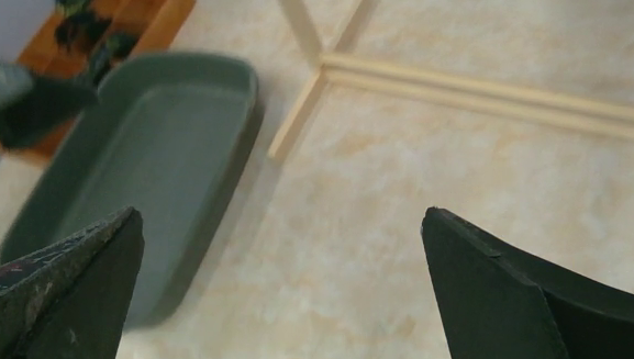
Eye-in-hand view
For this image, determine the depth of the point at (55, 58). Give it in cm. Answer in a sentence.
The z-distance from the camera to the point at (55, 58) is 74.1 cm.
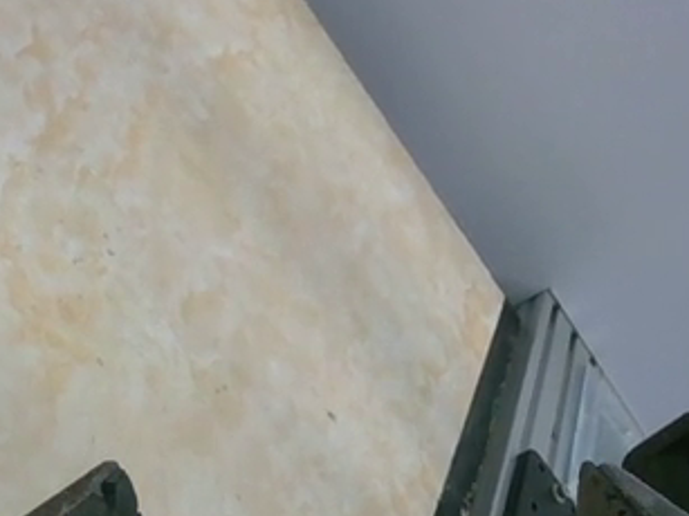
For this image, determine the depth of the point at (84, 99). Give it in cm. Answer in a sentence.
The z-distance from the camera to the point at (84, 99) is 44.2 cm.
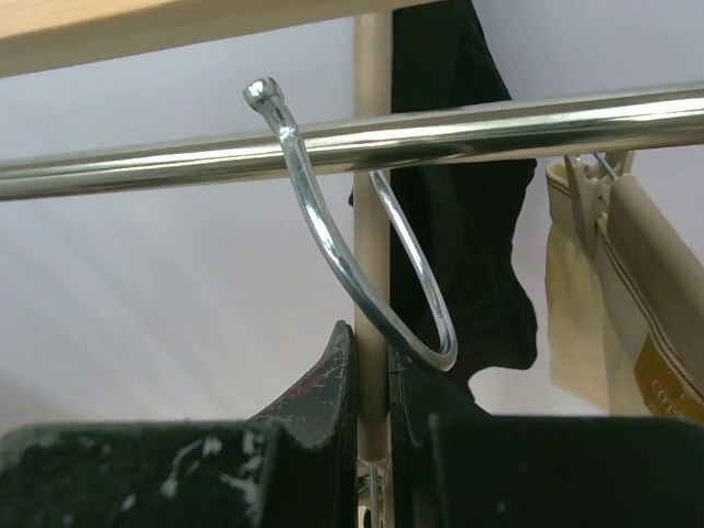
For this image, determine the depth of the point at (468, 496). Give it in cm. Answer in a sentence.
The z-distance from the camera to the point at (468, 496) is 3.1 cm.
